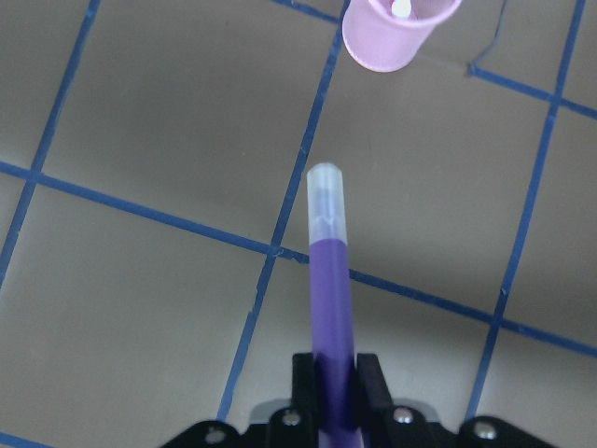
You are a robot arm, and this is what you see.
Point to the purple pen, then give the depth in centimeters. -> <331, 308>, 15.6 centimetres
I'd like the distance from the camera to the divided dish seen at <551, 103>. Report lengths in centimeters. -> There isn't a divided dish in this view.
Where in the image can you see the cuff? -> I don't see any cuff in this image.
